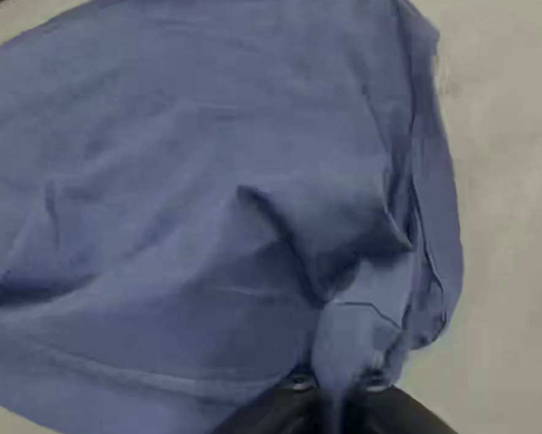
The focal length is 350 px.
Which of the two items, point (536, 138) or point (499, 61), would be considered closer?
point (536, 138)

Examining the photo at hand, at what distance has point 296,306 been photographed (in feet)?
0.395

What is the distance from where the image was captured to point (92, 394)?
112 millimetres

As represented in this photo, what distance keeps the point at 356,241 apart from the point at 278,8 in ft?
0.780

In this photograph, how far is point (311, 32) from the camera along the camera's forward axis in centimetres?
23.1

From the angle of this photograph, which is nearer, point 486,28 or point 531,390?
point 531,390

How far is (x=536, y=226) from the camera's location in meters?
0.128

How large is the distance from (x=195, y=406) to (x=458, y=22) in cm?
33.3

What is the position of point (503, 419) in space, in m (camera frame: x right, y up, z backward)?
(0.079, -0.073, -0.089)

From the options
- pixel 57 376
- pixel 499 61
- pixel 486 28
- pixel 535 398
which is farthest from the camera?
pixel 486 28

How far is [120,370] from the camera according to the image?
4.50 inches

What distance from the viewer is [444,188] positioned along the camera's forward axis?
0.470ft

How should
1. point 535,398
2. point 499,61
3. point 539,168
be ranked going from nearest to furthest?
point 535,398 → point 539,168 → point 499,61

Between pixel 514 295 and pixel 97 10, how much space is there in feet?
1.617

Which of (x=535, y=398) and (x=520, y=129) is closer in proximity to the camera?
(x=535, y=398)

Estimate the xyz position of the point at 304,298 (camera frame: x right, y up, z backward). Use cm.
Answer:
(1.2, -2.9, -12.2)

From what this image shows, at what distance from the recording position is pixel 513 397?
9.3 centimetres

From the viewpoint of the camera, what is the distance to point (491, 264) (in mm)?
123

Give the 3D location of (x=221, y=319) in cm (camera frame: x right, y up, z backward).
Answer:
(-1.8, -3.6, -12.0)

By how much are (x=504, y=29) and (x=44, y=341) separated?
392mm

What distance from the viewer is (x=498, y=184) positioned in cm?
14.4

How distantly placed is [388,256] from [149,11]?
343mm

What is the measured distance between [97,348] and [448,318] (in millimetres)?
131
